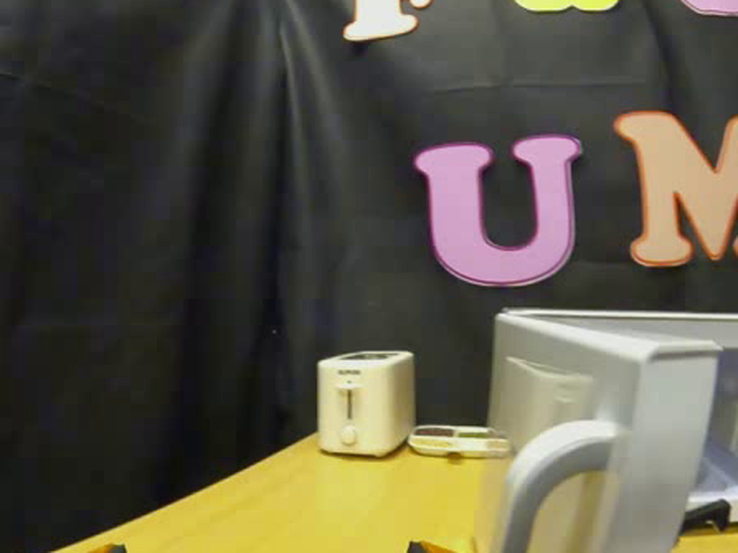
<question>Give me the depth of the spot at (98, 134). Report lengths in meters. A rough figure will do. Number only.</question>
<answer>0.66</answer>
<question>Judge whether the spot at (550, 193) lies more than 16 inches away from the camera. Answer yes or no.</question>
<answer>Yes.</answer>
